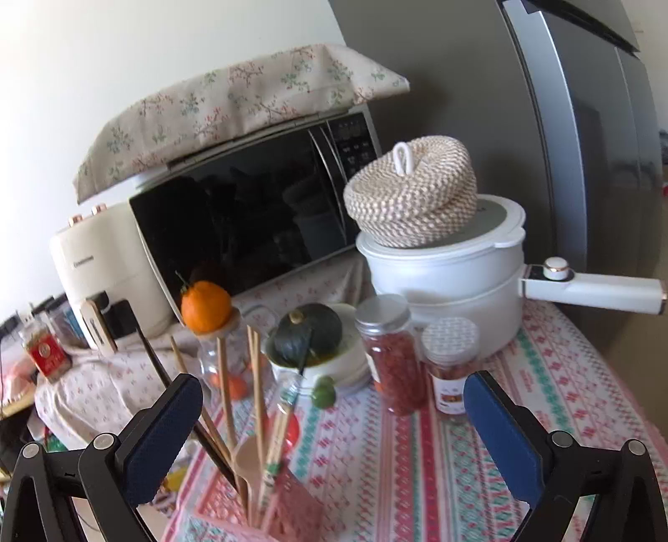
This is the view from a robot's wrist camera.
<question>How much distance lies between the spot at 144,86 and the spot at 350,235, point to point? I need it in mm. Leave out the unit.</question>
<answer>724</answer>
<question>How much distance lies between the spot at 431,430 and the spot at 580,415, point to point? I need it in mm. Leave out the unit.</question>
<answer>184</answer>
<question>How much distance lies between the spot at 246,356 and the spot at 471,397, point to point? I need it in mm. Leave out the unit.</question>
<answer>465</answer>
